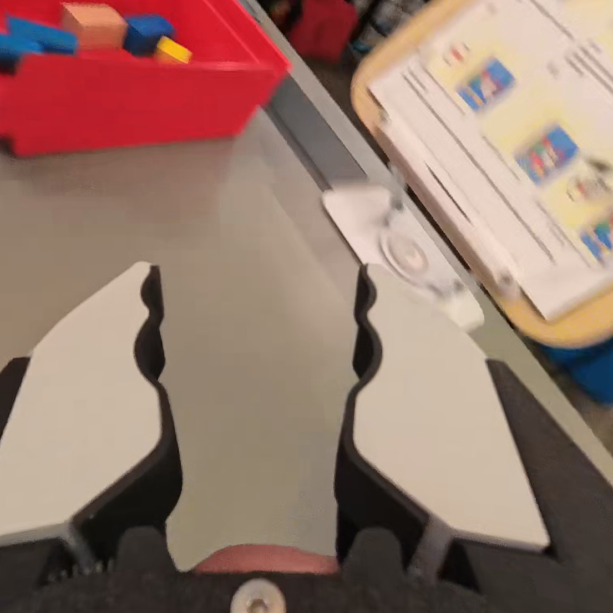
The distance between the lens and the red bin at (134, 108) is 37.9 cm.
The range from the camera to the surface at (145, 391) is 8.0 cm.
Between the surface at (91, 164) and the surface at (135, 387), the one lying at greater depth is the surface at (91, 164).
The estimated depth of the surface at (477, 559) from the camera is 6.1 cm.
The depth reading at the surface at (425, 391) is 8.6 cm.
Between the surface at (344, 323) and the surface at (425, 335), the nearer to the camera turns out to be the surface at (425, 335).
